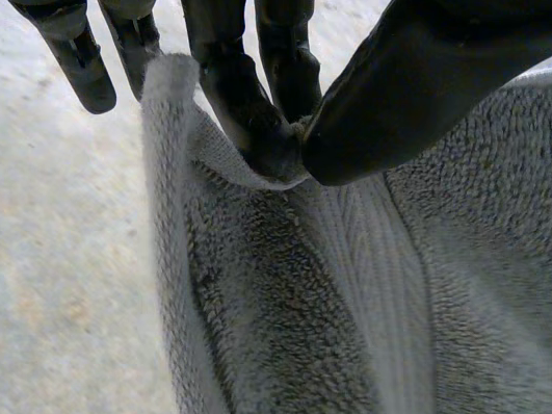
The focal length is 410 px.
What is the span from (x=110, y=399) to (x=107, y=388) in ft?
0.05

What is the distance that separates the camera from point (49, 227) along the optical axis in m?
0.60

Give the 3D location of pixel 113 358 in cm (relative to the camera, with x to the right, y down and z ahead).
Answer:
(-23.7, 22.1, 58.5)

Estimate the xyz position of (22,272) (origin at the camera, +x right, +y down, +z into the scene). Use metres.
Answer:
(-0.362, 0.093, 0.572)

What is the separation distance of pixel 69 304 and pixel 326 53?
724mm

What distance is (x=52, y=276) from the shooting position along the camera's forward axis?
0.58 meters

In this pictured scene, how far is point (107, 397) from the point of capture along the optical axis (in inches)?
22.31

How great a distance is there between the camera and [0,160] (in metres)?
0.60

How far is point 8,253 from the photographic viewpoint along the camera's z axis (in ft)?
1.88

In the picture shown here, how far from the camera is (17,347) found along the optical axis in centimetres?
54.3

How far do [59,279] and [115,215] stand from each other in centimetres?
12.4

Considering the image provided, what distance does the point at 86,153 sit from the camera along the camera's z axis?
654 mm

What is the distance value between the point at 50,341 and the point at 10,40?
0.48 meters

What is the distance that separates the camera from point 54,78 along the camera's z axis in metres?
0.66

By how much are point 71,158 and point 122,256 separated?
0.18 metres

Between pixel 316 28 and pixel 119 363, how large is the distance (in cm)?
79.1

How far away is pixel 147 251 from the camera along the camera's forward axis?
0.65 meters

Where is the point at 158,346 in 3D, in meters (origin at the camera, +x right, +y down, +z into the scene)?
(-0.179, 0.214, 0.614)
